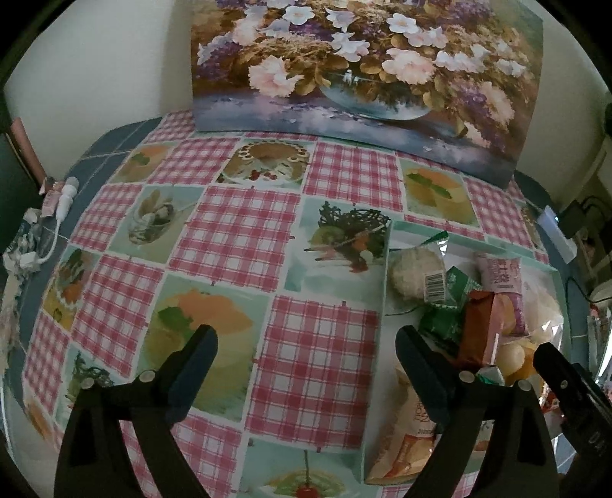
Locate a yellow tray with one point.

Can't see any yellow tray

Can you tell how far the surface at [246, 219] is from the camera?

250 mm

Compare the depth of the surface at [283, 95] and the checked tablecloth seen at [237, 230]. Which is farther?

The surface at [283, 95]

